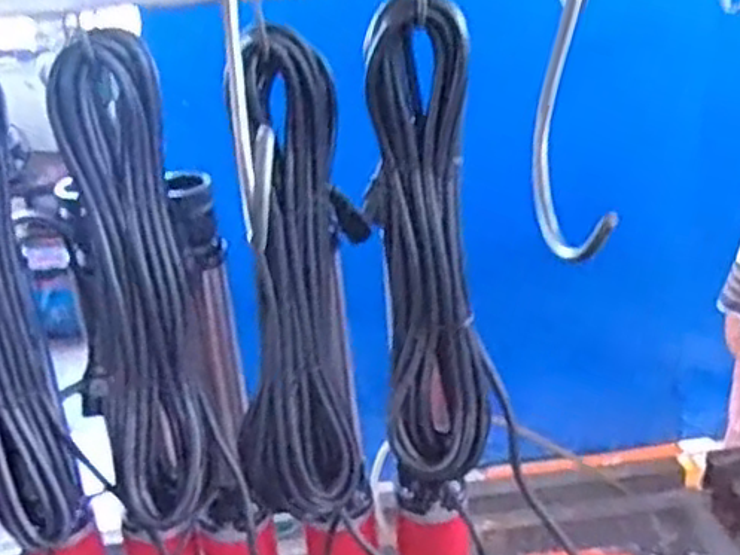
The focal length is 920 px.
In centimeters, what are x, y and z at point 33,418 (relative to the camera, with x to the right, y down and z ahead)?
(-24.0, 10.1, 65.3)

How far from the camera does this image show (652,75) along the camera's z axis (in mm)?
2421

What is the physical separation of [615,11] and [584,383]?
94.1 centimetres

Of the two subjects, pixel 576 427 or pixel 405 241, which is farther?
pixel 576 427

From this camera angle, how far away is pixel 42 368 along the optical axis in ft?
2.144

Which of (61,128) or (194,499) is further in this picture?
(194,499)

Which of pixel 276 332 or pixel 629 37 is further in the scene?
pixel 629 37

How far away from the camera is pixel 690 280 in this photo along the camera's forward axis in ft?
7.709

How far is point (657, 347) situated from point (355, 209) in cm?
173.5

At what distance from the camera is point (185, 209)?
788 millimetres

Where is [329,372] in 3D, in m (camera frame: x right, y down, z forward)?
(-0.029, 0.070, 0.673)

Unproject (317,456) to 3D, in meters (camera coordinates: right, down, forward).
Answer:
(-0.038, 0.130, 0.669)

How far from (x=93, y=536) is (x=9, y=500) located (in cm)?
33.1

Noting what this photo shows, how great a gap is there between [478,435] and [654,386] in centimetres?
183.8

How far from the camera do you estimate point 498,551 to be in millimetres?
1132

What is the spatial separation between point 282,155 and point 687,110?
2081 millimetres

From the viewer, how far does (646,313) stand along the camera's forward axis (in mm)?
2364

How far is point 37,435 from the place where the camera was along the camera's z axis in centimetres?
65.6

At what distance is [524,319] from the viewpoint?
226.0 centimetres

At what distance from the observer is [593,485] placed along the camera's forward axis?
1.198m

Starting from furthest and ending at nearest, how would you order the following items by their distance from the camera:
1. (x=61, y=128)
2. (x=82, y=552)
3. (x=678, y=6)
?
(x=678, y=6), (x=82, y=552), (x=61, y=128)

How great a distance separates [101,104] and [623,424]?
2063 millimetres

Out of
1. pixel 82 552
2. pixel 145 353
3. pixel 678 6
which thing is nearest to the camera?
pixel 145 353
